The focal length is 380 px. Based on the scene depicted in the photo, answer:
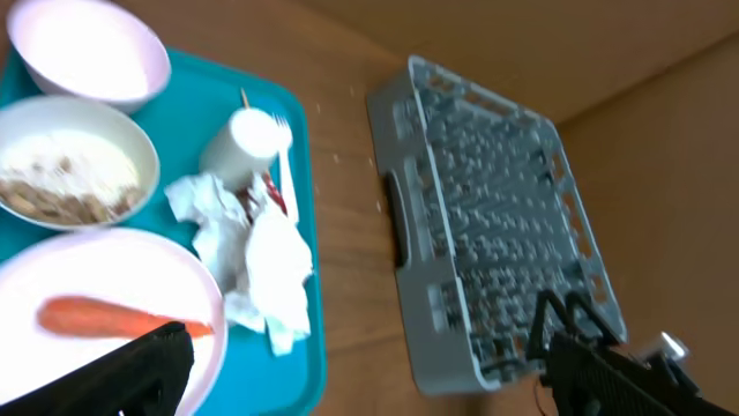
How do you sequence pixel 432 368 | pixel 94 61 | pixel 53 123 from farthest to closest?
pixel 432 368 → pixel 94 61 → pixel 53 123

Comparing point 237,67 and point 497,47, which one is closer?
point 237,67

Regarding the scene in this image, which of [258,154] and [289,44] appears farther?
[289,44]

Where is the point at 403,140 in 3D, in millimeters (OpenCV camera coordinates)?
(49, -104, 568)

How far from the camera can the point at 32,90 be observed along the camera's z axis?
33.9cm

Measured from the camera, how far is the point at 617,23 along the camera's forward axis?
725 millimetres

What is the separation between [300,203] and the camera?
480mm

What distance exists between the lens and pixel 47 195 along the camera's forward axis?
0.307 metres

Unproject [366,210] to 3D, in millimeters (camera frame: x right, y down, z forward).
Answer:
(-7, 3, 556)

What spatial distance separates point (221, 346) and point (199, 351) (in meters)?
0.020

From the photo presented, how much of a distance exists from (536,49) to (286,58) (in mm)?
531

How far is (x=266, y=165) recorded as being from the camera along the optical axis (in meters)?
0.394

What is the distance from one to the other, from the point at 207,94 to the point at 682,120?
37.75 inches

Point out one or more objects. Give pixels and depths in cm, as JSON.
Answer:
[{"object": "plate", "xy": [116, 272], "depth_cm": 32.5}]

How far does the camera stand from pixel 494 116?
0.771 m

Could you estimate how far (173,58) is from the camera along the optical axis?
43.0cm

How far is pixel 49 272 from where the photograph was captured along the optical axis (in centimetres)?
29.2

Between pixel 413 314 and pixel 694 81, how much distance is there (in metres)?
0.819
